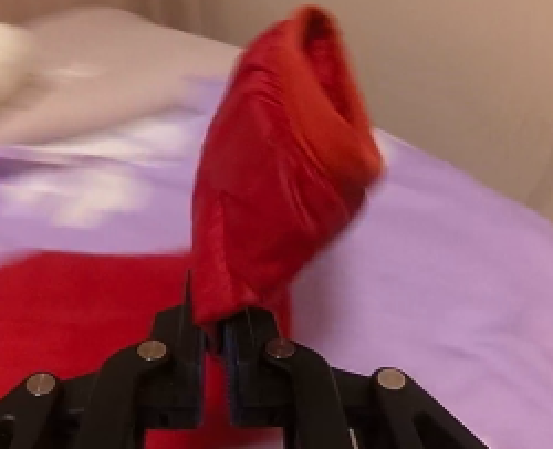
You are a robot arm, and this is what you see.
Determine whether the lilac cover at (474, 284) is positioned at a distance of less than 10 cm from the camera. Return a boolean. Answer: False
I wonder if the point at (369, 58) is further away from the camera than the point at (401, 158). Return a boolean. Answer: True
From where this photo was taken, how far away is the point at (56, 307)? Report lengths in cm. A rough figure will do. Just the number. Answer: 21
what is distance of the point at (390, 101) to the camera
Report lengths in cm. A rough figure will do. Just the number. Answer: 93
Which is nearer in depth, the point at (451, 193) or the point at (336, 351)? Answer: point at (336, 351)
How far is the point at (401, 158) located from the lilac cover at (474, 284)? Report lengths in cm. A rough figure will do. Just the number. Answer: 17
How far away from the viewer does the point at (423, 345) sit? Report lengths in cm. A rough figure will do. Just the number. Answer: 22
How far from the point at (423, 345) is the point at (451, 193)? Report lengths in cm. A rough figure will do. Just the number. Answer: 18
